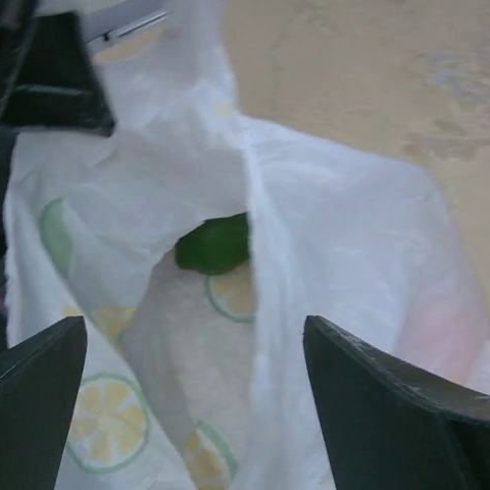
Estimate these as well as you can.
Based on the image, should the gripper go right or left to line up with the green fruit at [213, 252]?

right

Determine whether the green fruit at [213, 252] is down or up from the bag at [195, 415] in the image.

up

